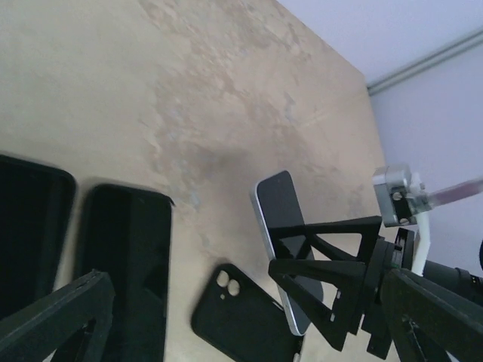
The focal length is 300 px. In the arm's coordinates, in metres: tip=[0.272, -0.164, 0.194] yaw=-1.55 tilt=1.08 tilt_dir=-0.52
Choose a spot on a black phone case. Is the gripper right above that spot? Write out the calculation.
Black phone case: at (245, 326)
Spot straight below the gripper: (80, 300)
Offset right in the image ~ 0.167 m
Offset up in the image ~ -0.023 m
Image right, in the arm's axes = (cos(yaw), sin(yaw)) = (cos(-1.55), sin(-1.55)) = (0.021, -1.000)
Image up, in the arm's axes = (-sin(yaw), cos(yaw)) = (1.000, 0.021)
Move = offset right * image right + offset up * image up = 0.167 * (0.021, -1.000) + (-0.023) * (1.000, 0.021) = (-0.019, -0.167) m
Target = tip + move = (0.272, -0.164) + (-0.019, -0.167) = (0.253, -0.331) m
Distance to move = sqrt((-0.019)**2 + (-0.167)**2) = 0.168 m
Lined up (within 0.02 m)? 0.168 >= 0.02, so no
